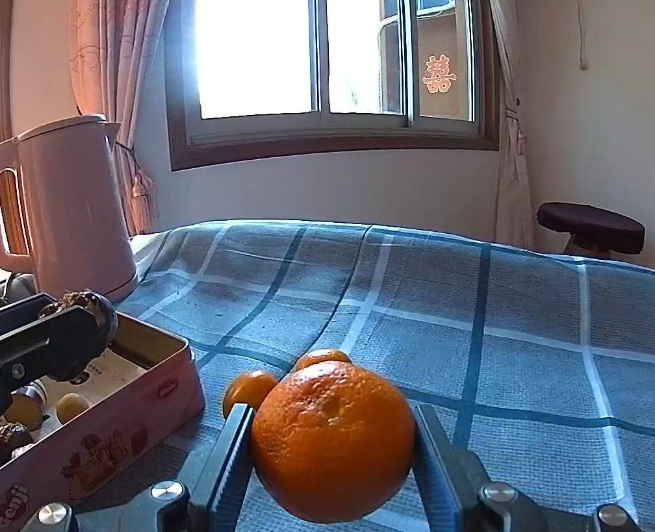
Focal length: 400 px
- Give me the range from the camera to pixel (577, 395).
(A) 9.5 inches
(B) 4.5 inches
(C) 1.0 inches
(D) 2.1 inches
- A
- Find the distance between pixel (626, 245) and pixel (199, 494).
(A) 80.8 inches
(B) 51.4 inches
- A
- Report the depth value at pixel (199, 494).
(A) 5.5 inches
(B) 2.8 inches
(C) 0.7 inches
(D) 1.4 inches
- B
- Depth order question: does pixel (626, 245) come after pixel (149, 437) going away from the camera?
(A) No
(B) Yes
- B
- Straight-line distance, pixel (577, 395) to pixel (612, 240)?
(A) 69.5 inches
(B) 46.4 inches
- A
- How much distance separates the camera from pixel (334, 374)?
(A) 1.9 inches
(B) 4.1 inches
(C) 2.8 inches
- B
